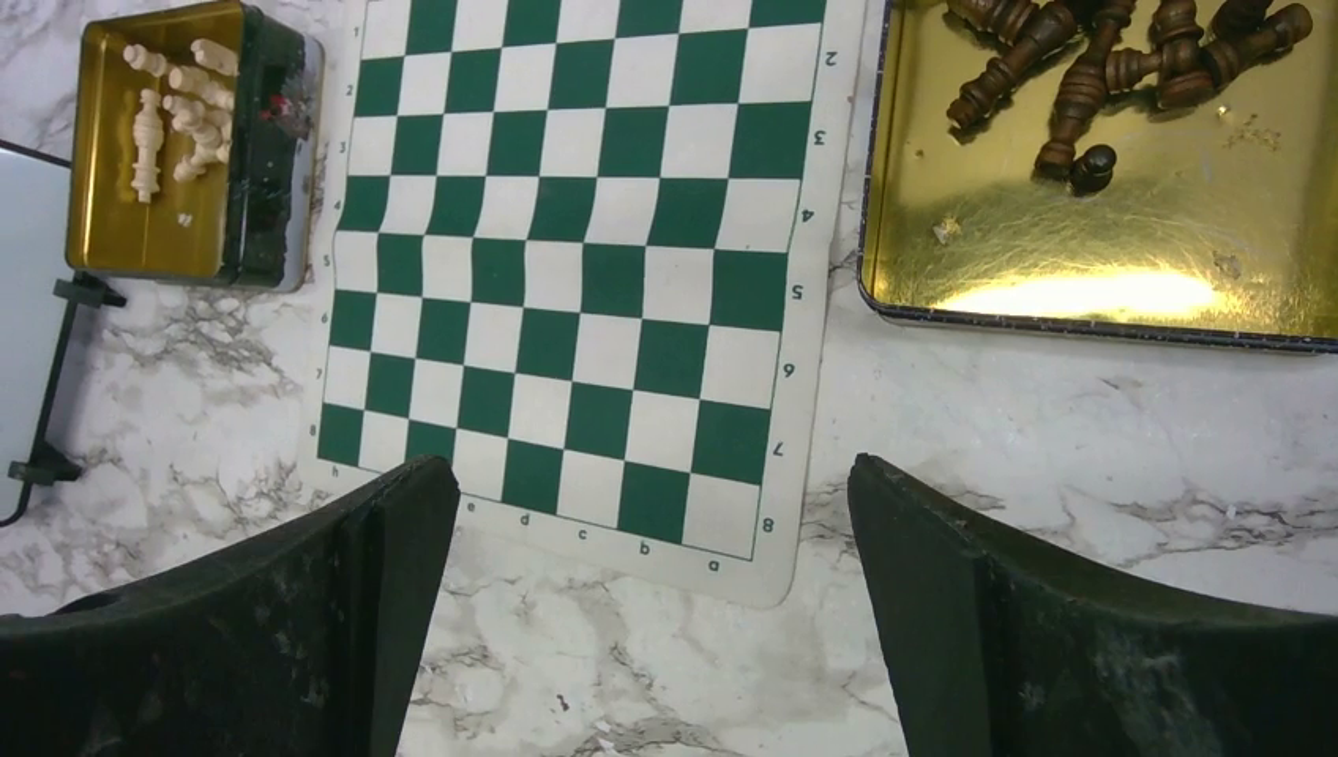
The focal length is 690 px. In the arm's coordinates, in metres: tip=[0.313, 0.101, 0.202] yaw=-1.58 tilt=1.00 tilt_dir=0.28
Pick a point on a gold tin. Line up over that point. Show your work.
Gold tin: at (253, 220)
Going straight down, the gripper lands at: (824, 446)
Gap right in the picture ≈ -0.337 m
Gap up in the picture ≈ 0.138 m
Picture right, in the arm's axes = (cos(yaw), sin(yaw)) = (cos(-1.58), sin(-1.58)) = (-0.009, -1.000)
Picture up, in the arm's axes = (-sin(yaw), cos(yaw)) = (1.000, -0.009)
Move = gap right × picture right + gap up × picture up = -0.337 × (-0.009, -1.000) + 0.138 × (1.000, -0.009) = (0.141, 0.336) m
New position = tip + move = (0.313, 0.101) + (0.141, 0.336) = (0.454, 0.437) m
Distance to move = √(0.141² + 0.336²) = 0.364 m
Already lined up (within 0.02 m)? 0.364 ≥ 0.02, so no
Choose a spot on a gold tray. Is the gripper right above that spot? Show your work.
Gold tray: at (1187, 256)
Going straight down, the gripper lands at: (824, 446)
Gap right in the picture ≈ 0.143 m
Gap up in the picture ≈ 0.073 m
Picture right, in the arm's axes = (cos(yaw), sin(yaw)) = (cos(-1.58), sin(-1.58)) = (-0.009, -1.000)
Picture up, in the arm's axes = (-sin(yaw), cos(yaw)) = (1.000, -0.009)
Move = gap right × picture right + gap up × picture up = 0.143 × (-0.009, -1.000) + 0.073 × (1.000, -0.009) = (0.072, -0.144) m
New position = tip + move = (0.313, 0.101) + (0.072, -0.144) = (0.385, -0.043) m
Distance to move = √(0.072² + (-0.144)²) = 0.161 m
Lined up (within 0.02 m)? 0.161 ≥ 0.02, so no
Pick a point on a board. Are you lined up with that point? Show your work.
Board: at (587, 150)
Going straight down, the gripper lands at: (824, 446)
Gap right in the picture ≈ -0.121 m
Gap up in the picture ≈ 0.159 m
Picture right, in the arm's axes = (cos(yaw), sin(yaw)) = (cos(-1.58), sin(-1.58)) = (-0.009, -1.000)
Picture up, in the arm's axes = (-sin(yaw), cos(yaw)) = (1.000, -0.009)
Move = gap right × picture right + gap up × picture up = -0.121 × (-0.009, -1.000) + 0.159 × (1.000, -0.009) = (0.160, 0.120) m
New position = tip + move = (0.313, 0.101) + (0.160, 0.120) = (0.473, 0.221) m
Distance to move = √(0.160² + 0.120²) = 0.200 m
Lined up (within 0.02 m)? 0.200 ≥ 0.02, so no
